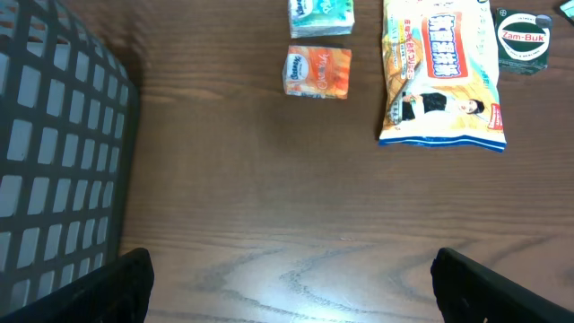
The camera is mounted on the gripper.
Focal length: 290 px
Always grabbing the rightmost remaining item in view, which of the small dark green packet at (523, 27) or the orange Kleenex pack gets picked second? the orange Kleenex pack
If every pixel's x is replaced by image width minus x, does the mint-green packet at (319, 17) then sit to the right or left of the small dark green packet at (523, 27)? right
